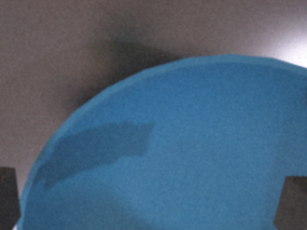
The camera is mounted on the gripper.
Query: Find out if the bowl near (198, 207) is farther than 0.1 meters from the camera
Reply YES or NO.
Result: YES
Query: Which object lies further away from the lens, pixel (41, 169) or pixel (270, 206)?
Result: pixel (270, 206)
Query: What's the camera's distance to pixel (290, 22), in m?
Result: approx. 0.161 meters
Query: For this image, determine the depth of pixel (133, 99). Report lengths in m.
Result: approx. 0.129 meters
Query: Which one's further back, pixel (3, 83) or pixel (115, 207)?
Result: pixel (115, 207)
